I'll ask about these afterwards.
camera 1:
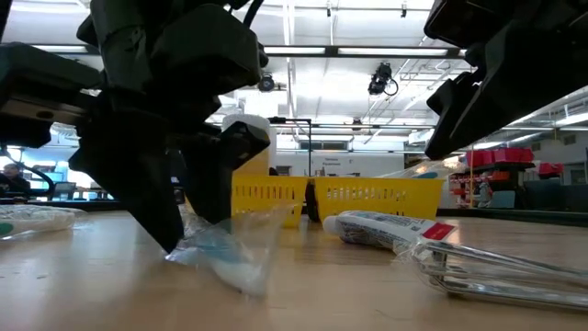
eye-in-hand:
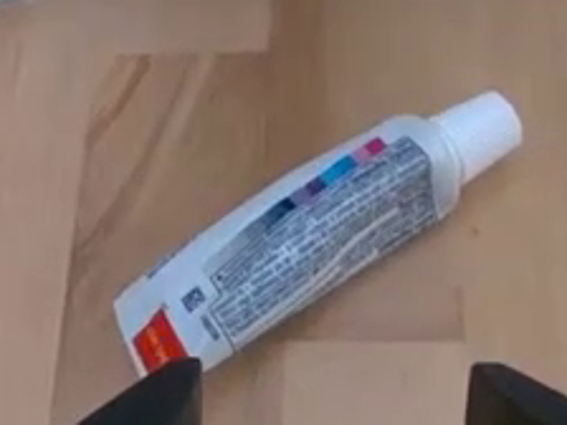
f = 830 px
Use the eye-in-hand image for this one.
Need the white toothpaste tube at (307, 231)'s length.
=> about 10.0 cm
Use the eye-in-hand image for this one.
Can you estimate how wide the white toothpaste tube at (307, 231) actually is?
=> about 2.7 cm
